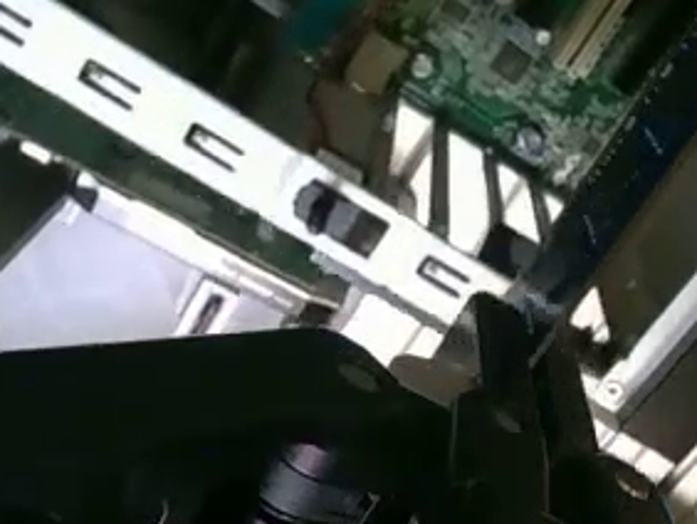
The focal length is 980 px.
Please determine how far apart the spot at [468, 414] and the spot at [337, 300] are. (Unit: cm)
21.2
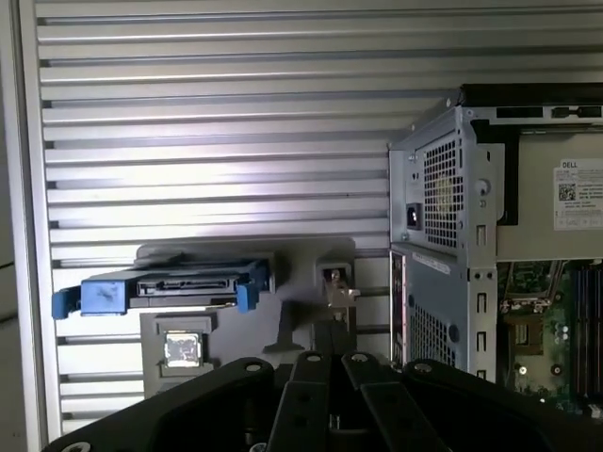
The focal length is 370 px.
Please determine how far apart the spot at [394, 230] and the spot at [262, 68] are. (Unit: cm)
20.6
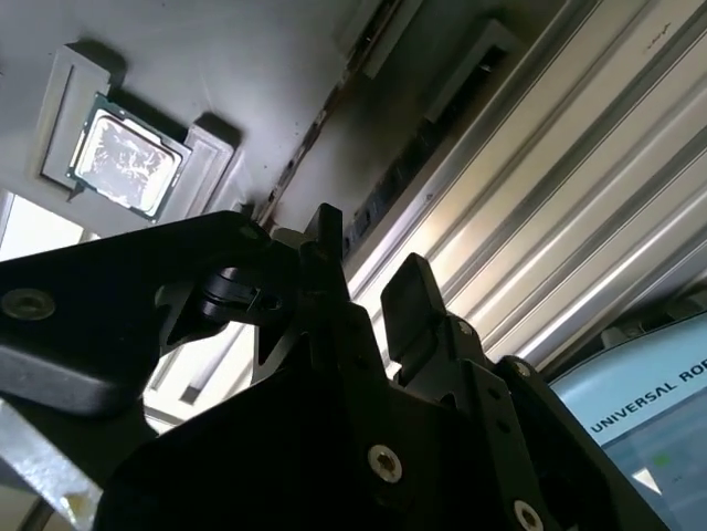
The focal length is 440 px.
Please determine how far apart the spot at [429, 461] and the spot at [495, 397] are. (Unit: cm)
2.6
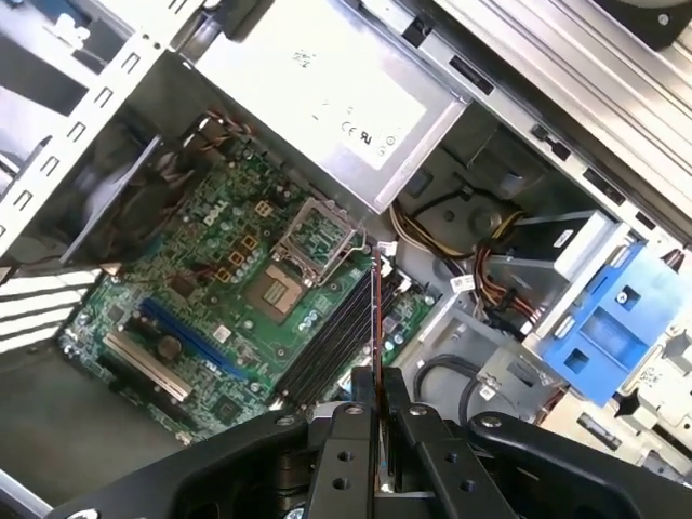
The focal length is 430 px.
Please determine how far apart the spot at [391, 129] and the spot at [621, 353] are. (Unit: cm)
17.5
